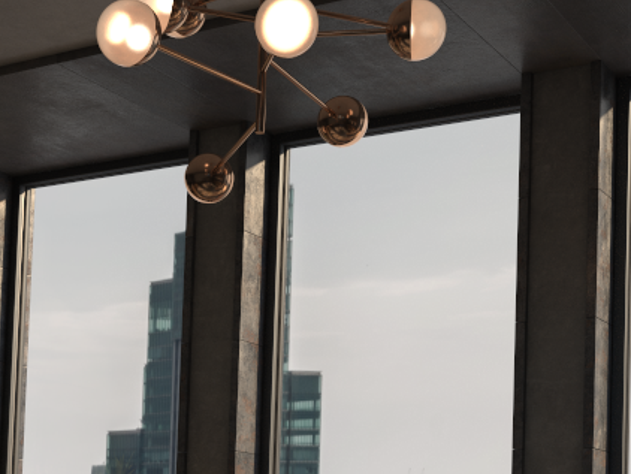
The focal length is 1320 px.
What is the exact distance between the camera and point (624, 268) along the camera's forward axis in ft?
21.3

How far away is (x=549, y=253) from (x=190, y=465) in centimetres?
222

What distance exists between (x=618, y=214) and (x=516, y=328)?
0.73 metres

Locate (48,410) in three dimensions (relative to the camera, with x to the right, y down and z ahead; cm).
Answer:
(-165, 106, 803)

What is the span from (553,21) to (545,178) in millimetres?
791

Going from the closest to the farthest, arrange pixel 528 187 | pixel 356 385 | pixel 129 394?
pixel 528 187
pixel 356 385
pixel 129 394

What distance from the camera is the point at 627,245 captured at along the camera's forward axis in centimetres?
651

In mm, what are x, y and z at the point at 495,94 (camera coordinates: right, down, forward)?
(891, -690, 6980)

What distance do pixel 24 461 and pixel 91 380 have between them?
0.71 metres

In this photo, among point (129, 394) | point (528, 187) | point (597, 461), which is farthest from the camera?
point (129, 394)

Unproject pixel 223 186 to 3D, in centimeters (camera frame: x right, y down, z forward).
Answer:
(-35, -19, 515)

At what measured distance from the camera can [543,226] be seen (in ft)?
21.3

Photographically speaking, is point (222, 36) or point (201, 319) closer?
point (222, 36)

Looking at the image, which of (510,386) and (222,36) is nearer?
(222,36)

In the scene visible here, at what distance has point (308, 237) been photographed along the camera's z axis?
740cm

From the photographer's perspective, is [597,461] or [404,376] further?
[404,376]

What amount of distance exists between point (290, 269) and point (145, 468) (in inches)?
56.9

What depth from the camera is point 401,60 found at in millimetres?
6528

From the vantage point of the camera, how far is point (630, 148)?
6.64 meters

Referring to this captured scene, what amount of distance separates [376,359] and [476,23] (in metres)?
1.85

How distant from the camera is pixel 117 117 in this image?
24.2 feet

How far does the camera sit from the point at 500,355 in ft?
22.0

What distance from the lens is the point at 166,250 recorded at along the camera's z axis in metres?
7.85
